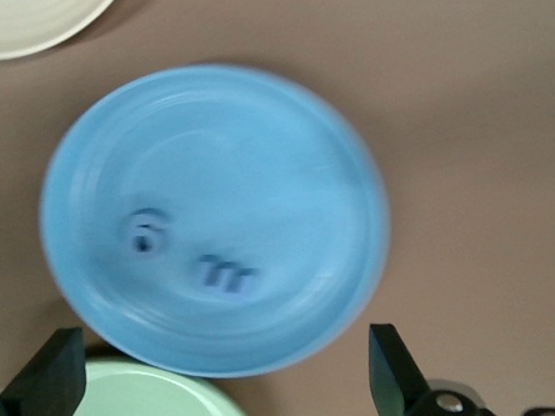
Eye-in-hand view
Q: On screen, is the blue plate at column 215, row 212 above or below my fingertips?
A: In the picture, the blue plate at column 215, row 212 is above the fingertips.
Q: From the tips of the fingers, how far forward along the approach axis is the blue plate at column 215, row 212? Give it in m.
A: 0.140 meters ahead.
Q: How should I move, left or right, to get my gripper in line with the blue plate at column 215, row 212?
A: My answer: left.
